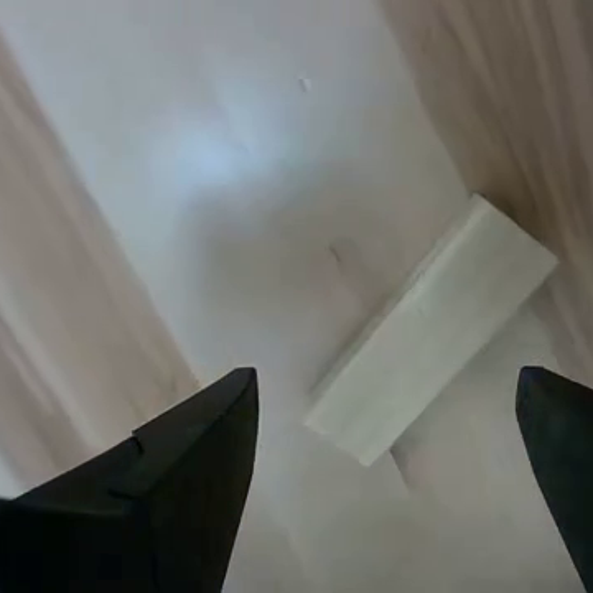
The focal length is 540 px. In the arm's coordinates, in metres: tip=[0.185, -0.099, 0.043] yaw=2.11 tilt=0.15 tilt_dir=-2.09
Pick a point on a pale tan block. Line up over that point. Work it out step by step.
Pale tan block: at (432, 330)
Going straight down, the gripper lands at: (386, 340)
Error right in the picture ~ 0.013 m
Error up in the picture ~ 0.004 m
Picture right, in the arm's axes = (cos(yaw), sin(yaw)) = (cos(2.11), sin(2.11)) = (-0.513, 0.858)
Picture up, in the arm's axes = (-sin(yaw), cos(yaw)) = (-0.858, -0.513)
Move = error right * picture right + error up * picture up = 0.013 * (-0.513, 0.858) + 0.004 * (-0.858, -0.513) = (-0.010, 0.009) m
Goal = tip + move = (0.185, -0.099) + (-0.010, 0.009) = (0.175, -0.090) m
Distance to move = sqrt((-0.010)**2 + 0.009**2) = 0.013 m
Lined up to begin with (within 0.02 m)? 0.013 < 0.02, so yes
